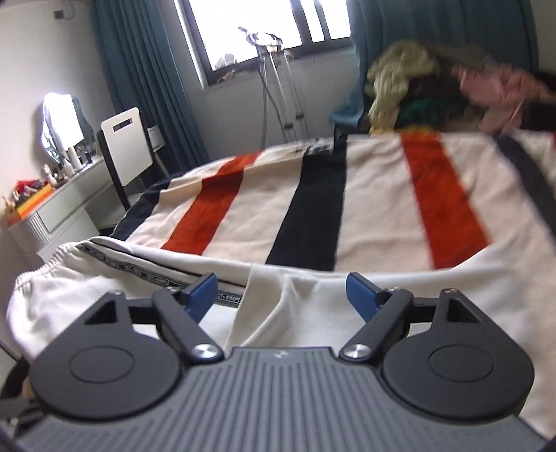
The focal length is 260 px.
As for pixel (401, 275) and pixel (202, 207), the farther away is pixel (202, 207).
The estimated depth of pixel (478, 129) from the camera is 84.5 cm.
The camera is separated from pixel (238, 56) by 157.5 cm.
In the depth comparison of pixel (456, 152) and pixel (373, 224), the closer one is pixel (373, 224).
